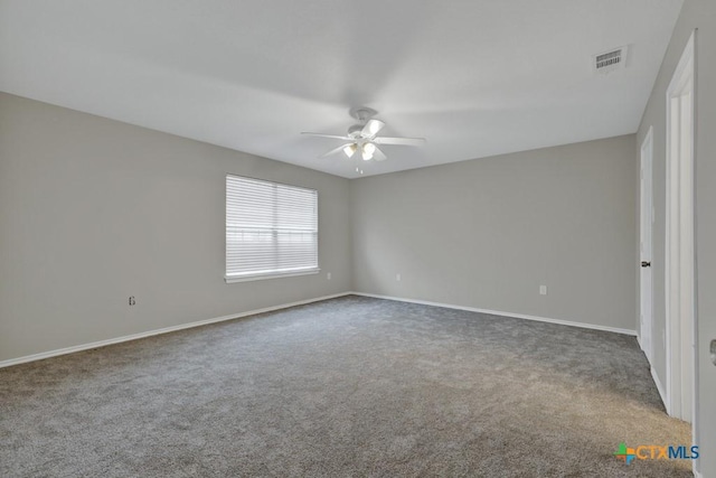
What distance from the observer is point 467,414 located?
2.15m

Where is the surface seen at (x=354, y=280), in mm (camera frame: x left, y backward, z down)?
(82, -6898, 869)

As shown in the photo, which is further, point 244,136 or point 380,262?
point 380,262

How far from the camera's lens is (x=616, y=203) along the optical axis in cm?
412

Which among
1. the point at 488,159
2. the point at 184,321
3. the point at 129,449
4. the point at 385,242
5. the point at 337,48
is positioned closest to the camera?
the point at 129,449

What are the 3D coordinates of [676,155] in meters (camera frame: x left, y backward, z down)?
(-1.97, -2.04, -0.52)

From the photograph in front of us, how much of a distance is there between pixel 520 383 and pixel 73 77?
445 centimetres

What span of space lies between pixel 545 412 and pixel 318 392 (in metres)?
1.57

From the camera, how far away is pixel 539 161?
15.4ft

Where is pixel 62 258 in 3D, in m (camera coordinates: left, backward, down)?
(3.01, -3.34, 0.19)

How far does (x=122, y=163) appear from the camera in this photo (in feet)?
12.3

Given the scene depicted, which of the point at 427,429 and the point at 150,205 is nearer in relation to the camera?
the point at 427,429

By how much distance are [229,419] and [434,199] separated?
15.0 ft

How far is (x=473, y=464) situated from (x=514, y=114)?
3.20 meters

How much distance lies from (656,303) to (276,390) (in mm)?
3037

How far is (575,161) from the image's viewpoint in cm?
441

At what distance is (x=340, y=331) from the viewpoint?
4.09 m

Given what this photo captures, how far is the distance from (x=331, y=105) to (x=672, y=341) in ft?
10.6

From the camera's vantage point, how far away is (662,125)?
2.36 m

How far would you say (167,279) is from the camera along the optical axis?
4.13 meters

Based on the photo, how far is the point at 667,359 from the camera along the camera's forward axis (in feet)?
7.17

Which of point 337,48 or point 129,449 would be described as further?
point 337,48

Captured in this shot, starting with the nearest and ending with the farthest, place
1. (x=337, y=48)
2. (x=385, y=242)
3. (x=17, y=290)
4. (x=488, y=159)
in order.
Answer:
(x=337, y=48), (x=17, y=290), (x=488, y=159), (x=385, y=242)
